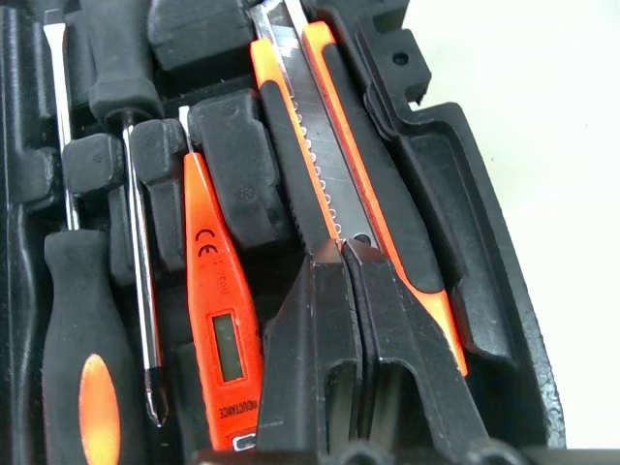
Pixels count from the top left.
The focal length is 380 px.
The distance from the camera to the black-and-orange utility knife located at [329, 165] is 116 millimeters.
Looking through the camera, the slim orange screwdriver located at [218, 319] is about 104 millimeters away.
By my estimate, point [574, 278] is 115 millimeters from the camera.
The camera sees point [570, 206] at a depth of 121 millimeters.
